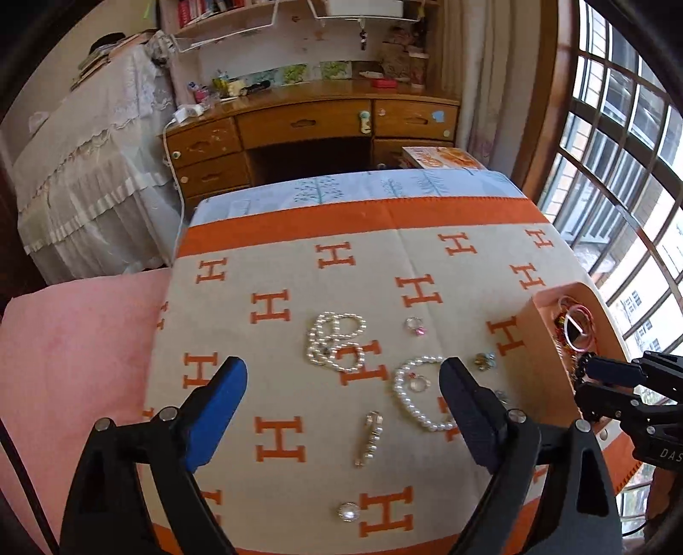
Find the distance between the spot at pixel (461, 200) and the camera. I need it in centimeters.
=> 40.7 centimeters
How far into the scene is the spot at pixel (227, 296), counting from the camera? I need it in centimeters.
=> 30.9 centimeters
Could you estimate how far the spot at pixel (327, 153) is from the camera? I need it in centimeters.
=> 98.8 centimeters
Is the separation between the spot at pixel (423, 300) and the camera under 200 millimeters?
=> No
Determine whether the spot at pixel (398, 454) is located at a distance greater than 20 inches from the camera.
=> No
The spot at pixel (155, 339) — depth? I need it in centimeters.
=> 27.4 centimeters
